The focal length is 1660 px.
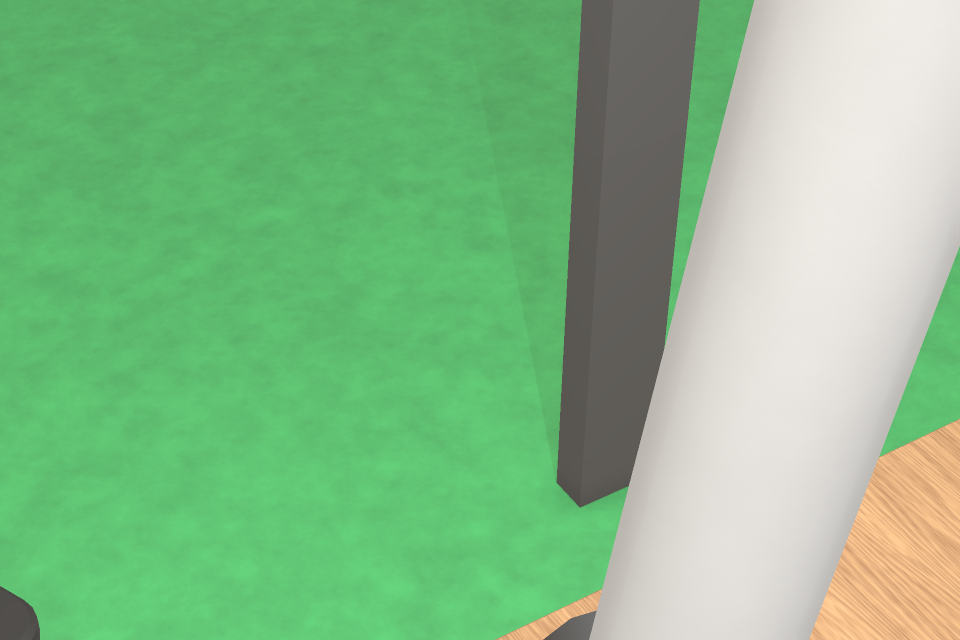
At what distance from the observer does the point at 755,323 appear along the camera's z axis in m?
0.507

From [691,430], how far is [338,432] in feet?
6.106

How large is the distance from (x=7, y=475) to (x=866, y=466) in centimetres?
192.9

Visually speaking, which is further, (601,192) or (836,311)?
(601,192)

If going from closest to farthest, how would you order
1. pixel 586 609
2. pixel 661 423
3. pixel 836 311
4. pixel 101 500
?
pixel 836 311
pixel 661 423
pixel 586 609
pixel 101 500

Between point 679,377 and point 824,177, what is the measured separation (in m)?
0.100

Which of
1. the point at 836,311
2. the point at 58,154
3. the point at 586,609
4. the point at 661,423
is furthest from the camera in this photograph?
the point at 58,154

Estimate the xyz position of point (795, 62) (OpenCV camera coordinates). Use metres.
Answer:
(0.087, -0.071, 0.459)

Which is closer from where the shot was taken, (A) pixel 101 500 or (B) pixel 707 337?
(B) pixel 707 337

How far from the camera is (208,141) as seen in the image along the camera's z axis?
2.984 metres

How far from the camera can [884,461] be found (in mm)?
1150

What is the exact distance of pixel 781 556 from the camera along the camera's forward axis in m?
0.560

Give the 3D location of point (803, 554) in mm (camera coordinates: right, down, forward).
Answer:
(110, 80, 564)

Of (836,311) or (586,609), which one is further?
(586,609)

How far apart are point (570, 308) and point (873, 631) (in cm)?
109.5

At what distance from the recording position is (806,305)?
0.494 metres

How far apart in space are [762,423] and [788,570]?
6.9cm

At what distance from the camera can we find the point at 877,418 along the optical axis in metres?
0.532

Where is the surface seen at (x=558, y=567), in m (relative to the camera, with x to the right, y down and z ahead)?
(0.103, 0.326, 2.180)

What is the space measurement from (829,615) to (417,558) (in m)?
1.197

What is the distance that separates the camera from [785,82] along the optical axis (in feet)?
1.524

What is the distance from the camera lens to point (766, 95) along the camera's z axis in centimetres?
47.2

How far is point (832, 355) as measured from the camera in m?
0.505
